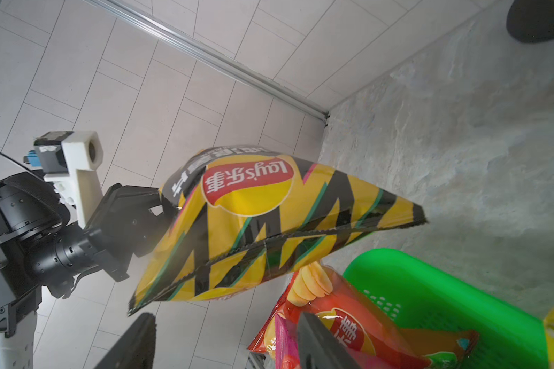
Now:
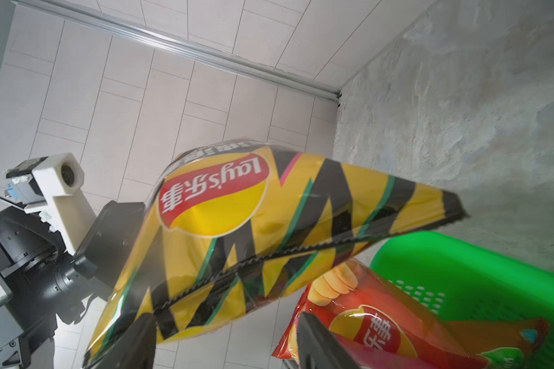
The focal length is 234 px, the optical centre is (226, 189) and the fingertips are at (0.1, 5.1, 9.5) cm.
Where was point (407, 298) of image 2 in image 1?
[372, 305]
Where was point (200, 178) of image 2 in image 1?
[238, 170]
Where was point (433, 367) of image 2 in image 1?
[388, 364]
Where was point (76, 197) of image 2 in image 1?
[93, 174]
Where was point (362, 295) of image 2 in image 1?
[335, 299]
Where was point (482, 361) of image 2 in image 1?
[426, 361]
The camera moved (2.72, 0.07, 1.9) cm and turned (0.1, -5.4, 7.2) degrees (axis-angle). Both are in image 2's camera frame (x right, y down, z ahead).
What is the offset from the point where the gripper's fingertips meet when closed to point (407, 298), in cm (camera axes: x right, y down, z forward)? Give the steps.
In image 1: (372, 305)
Lens distortion: small, but non-square pixels can throw off triangulation
Depth by eye: about 23.2 cm
Right of the camera: about 18.1 cm
Down from the camera: about 10.1 cm
Offset = (right, down, depth) - fingertips = (18.1, 10.1, 23.2) - (0.1, 5.1, 9.5) = (18.0, 5.0, 13.7) cm
Would closing now pinch that exact spot? no
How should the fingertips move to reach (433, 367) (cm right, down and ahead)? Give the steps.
In image 1: (388, 364)
Lens distortion: small, but non-square pixels can throw off triangulation
Depth by eye: about 19.0 cm
Right of the camera: about 17.0 cm
Down from the camera: about 13.5 cm
Offset = (right, down, depth) - fingertips = (17.0, 13.5, 19.0) - (0.1, 5.1, 9.5) = (16.9, 8.4, 9.5) cm
Would closing now pinch that exact spot? no
